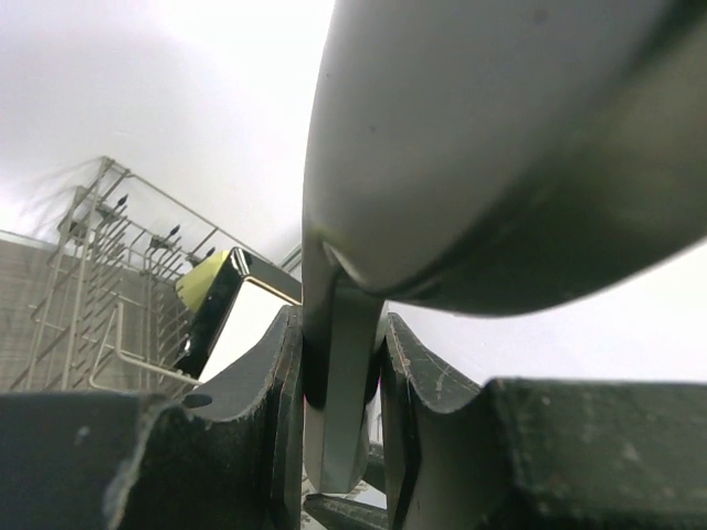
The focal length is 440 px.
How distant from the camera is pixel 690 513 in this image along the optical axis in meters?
0.029

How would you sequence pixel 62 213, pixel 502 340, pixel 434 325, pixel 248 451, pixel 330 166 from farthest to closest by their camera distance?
pixel 434 325
pixel 502 340
pixel 62 213
pixel 330 166
pixel 248 451

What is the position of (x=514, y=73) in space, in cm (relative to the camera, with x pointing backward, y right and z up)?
(-6.3, 2.4, 2.9)

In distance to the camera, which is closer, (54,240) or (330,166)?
(330,166)

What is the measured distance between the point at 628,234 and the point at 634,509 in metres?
0.045

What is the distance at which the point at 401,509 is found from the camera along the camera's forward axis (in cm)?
9.2

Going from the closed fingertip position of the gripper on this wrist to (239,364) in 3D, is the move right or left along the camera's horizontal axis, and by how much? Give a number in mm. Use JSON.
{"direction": "left", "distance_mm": 22}

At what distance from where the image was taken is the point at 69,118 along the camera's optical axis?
597 mm

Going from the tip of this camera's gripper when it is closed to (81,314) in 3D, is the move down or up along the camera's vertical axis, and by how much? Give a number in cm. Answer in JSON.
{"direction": "down", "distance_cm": 5.1}

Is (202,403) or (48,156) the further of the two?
(48,156)

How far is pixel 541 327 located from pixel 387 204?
0.776 m

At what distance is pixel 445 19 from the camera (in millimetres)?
69

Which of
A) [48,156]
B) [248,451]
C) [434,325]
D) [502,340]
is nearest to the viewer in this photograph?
[248,451]

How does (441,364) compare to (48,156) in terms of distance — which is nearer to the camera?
(441,364)

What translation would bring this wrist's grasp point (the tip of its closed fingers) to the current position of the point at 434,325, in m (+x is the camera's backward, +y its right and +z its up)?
(-0.735, 0.166, -0.099)

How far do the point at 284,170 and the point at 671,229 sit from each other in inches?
33.54

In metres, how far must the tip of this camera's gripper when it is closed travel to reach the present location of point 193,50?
0.610

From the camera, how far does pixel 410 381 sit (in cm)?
8.6

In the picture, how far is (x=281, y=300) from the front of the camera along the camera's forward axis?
677 mm

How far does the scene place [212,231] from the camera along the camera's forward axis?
826mm

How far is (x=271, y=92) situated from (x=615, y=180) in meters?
0.743

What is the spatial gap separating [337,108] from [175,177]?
29.30 inches

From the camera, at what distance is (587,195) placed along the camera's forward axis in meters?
0.062

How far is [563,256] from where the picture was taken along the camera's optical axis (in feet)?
0.225

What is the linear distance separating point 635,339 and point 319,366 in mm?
749

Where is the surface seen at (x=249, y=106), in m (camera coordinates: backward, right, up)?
(-0.723, -0.177, 0.269)

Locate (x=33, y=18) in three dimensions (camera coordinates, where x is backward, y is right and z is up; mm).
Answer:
(-498, -371, 289)
